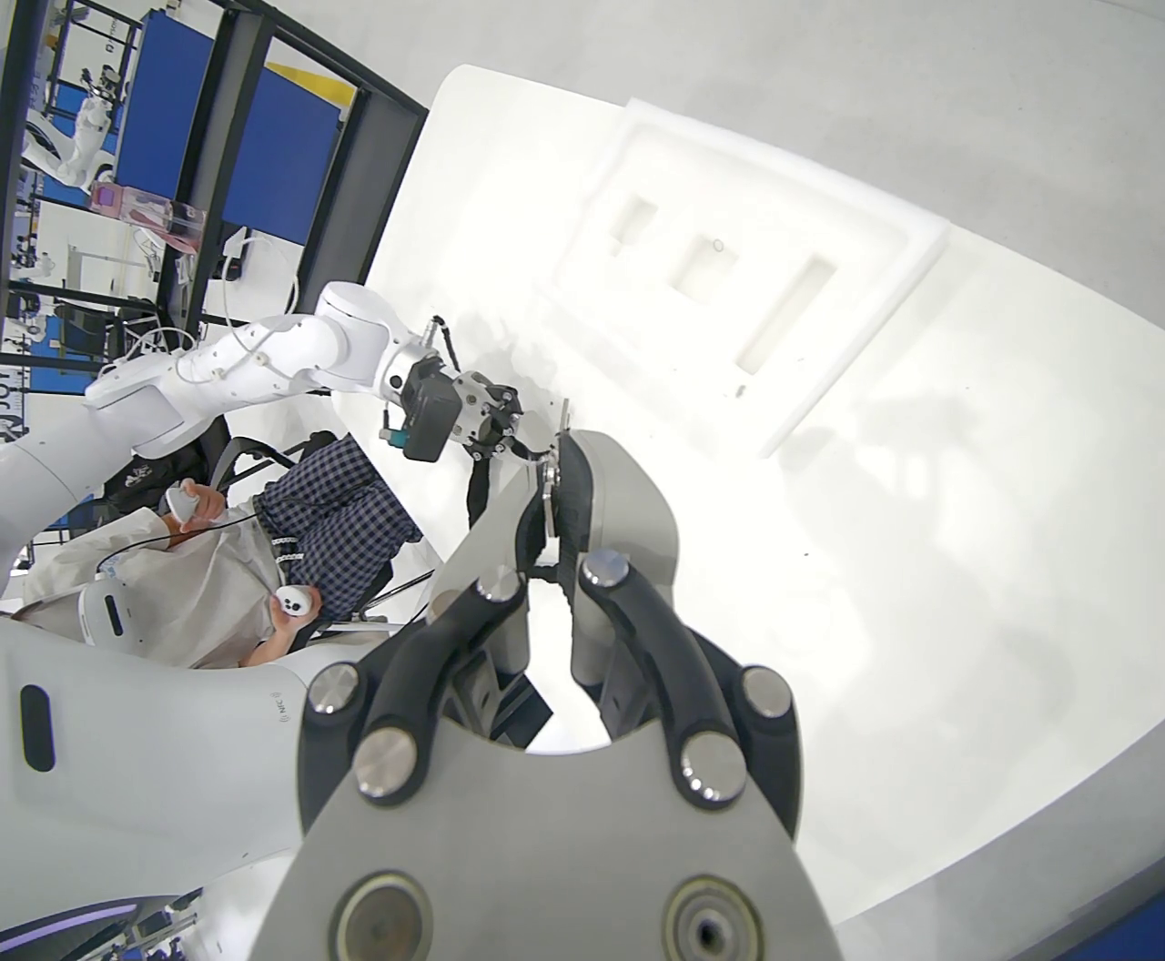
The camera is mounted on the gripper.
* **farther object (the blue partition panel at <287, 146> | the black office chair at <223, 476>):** The blue partition panel
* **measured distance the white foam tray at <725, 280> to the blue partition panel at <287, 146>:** 2.036 m
